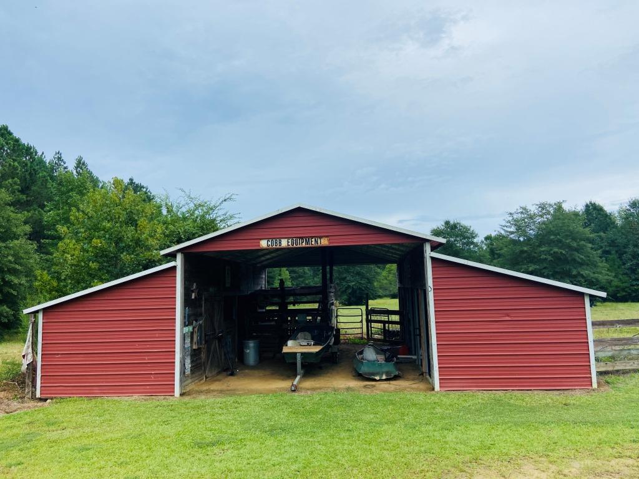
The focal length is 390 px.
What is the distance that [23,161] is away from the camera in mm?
31062

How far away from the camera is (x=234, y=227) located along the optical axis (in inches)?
340

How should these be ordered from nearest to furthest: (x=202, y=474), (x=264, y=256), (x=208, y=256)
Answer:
(x=202, y=474) < (x=208, y=256) < (x=264, y=256)

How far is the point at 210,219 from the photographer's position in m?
23.1

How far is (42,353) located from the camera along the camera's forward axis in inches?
335

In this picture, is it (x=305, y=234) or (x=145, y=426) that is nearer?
(x=145, y=426)

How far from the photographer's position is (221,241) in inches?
345

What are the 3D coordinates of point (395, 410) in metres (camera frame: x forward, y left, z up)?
(6.72, -1.31, -2.92)

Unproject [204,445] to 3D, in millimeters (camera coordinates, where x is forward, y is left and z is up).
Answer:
(5336, 1557, -2804)

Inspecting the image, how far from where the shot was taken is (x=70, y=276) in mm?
12234

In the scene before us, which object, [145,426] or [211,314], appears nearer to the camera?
[145,426]

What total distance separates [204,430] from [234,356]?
21.8ft

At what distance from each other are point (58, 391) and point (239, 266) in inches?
252

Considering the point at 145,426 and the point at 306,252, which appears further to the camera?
the point at 306,252

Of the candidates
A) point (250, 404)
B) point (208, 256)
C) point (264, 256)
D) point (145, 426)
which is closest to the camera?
point (145, 426)

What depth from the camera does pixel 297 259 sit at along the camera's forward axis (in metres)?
16.5

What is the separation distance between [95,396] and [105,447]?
3579 mm

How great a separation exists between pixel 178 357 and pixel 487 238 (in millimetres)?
70048

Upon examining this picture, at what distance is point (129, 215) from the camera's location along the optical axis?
13906 mm

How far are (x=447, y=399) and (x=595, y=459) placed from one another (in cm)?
291

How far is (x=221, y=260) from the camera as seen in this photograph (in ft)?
38.0

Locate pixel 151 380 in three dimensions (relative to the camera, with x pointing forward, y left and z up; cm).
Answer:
(843, 360, -302)

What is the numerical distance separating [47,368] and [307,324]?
682 cm
